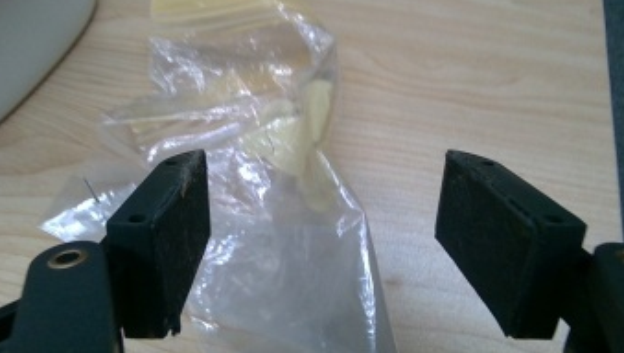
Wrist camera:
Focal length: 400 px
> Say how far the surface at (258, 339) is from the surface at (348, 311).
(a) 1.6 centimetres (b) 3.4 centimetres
(b) 3.4 centimetres
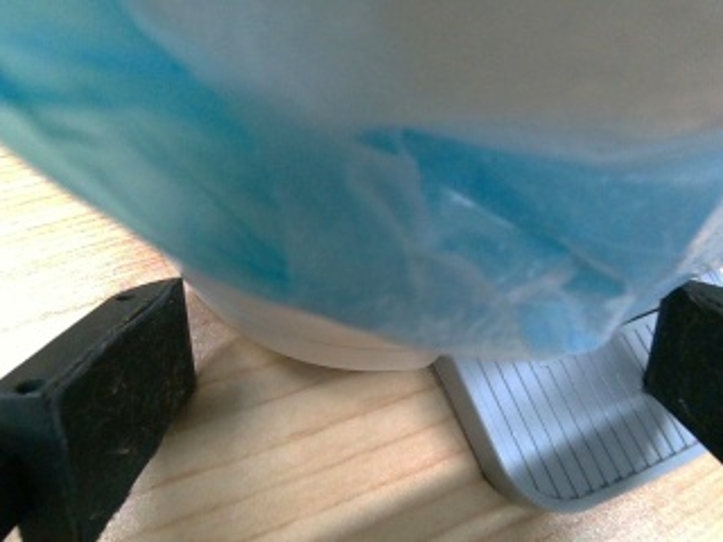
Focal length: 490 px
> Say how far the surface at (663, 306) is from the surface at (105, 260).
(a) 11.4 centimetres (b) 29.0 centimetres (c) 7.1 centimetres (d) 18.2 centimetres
(a) 11.4 centimetres
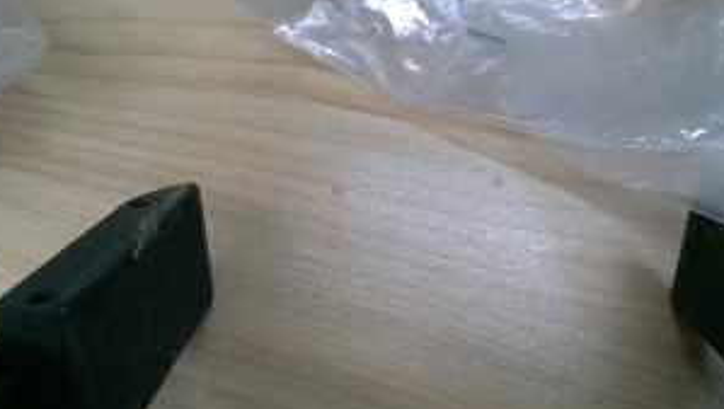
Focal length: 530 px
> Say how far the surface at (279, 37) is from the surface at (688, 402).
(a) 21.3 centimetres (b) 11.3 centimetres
(b) 11.3 centimetres
